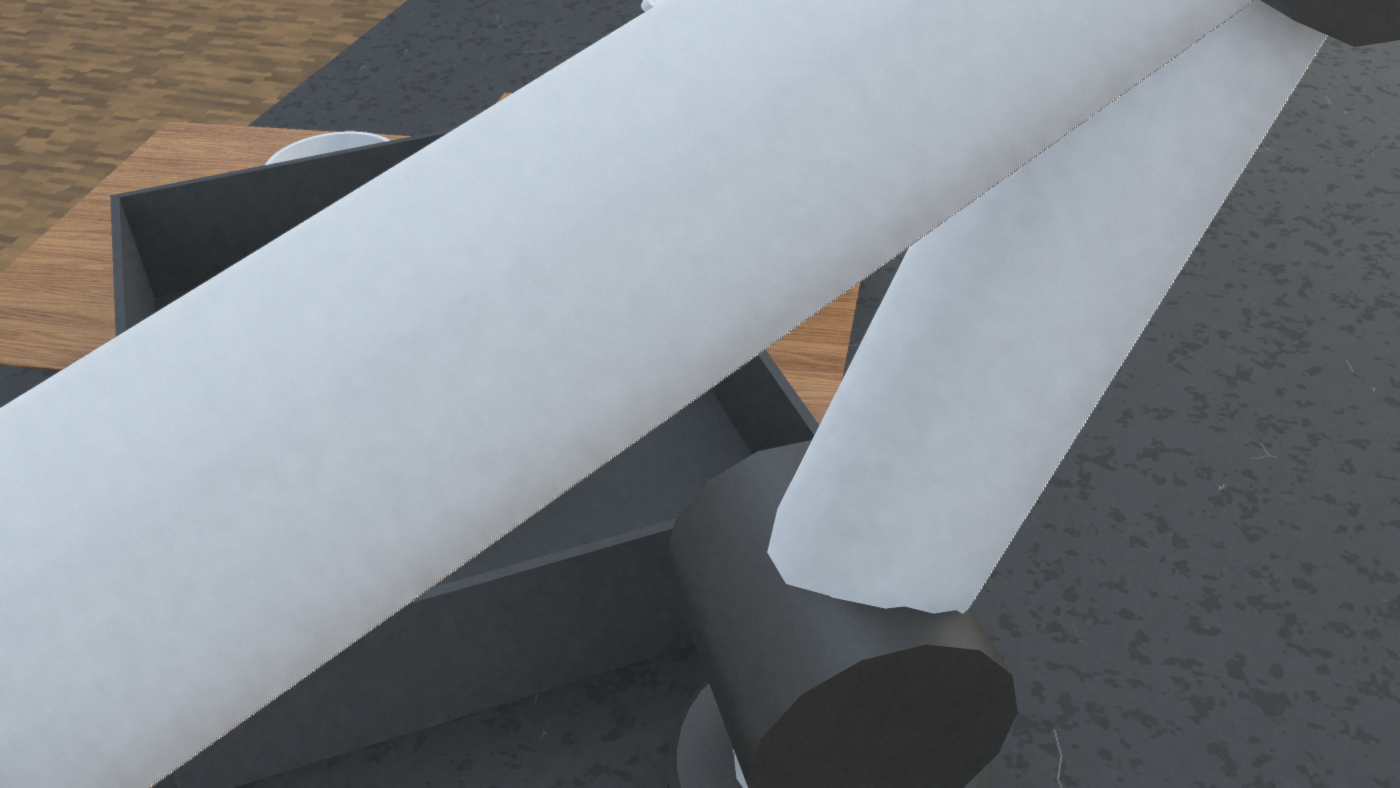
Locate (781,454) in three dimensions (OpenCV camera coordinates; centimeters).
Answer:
(2.9, 2.2, 47.4)

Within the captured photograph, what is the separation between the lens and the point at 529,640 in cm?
55.9

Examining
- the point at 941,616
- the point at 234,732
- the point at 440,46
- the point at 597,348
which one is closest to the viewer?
the point at 597,348

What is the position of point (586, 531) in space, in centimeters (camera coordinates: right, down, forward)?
(-5.6, 6.8, 65.5)

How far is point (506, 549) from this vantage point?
0.647 metres

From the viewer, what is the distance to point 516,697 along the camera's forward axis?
0.577 metres

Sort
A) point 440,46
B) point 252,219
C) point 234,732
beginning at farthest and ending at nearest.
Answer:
point 440,46 > point 252,219 > point 234,732

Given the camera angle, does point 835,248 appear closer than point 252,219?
Yes

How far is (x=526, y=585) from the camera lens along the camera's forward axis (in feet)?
1.772

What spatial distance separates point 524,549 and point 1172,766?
30.7 cm

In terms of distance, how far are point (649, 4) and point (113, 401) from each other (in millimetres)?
674

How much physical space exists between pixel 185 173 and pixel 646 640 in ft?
1.931

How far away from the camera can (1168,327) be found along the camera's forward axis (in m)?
0.778

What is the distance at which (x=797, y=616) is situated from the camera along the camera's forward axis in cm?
42.0

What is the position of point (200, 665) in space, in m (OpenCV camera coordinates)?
(-0.083, 0.045, 0.220)

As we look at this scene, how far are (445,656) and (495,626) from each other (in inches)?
0.95

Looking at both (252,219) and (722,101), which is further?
(252,219)

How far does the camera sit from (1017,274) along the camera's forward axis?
0.359 meters

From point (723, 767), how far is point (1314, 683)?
264 millimetres

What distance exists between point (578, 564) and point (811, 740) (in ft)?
0.520

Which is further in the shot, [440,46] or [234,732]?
[440,46]

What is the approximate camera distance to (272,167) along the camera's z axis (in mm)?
814

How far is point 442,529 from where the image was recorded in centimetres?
23.6
